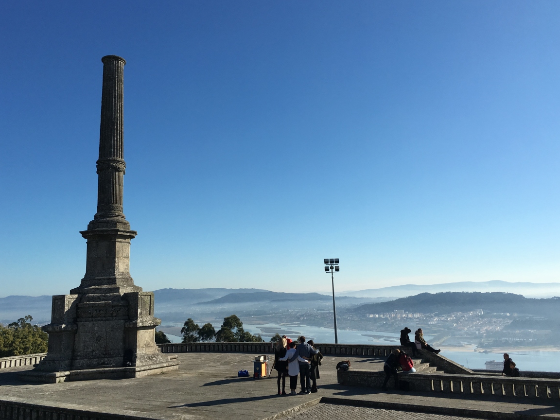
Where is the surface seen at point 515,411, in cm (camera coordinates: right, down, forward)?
(482, 414, 878)

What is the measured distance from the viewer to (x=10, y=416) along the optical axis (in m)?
8.91

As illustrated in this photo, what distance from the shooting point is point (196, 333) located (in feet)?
212

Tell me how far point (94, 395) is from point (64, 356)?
4439 mm

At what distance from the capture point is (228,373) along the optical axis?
1643 cm

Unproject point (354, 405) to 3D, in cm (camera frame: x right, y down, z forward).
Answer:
(178, 468, 1026)

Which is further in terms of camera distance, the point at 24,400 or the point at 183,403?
the point at 183,403

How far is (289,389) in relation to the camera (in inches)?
490

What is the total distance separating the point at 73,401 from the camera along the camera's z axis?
445 inches

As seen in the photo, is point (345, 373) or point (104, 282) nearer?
point (345, 373)

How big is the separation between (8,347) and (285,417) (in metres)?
43.1

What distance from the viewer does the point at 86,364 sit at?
15.8 metres

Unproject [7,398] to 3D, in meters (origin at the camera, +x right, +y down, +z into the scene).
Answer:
(-5.91, 4.09, 9.33)

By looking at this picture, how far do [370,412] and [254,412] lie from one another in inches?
101

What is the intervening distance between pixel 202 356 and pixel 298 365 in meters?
13.0

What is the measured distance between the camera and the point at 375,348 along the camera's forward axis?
21035 millimetres

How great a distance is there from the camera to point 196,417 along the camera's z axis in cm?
914

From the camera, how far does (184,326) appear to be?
192 feet

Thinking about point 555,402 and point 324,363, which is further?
point 324,363

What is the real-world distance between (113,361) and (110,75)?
12.1 meters

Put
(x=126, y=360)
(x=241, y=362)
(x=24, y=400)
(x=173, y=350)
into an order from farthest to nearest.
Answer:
(x=173, y=350) → (x=241, y=362) → (x=126, y=360) → (x=24, y=400)

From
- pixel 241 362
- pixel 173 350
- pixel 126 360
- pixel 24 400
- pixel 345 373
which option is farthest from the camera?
pixel 173 350

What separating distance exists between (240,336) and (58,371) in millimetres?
38483
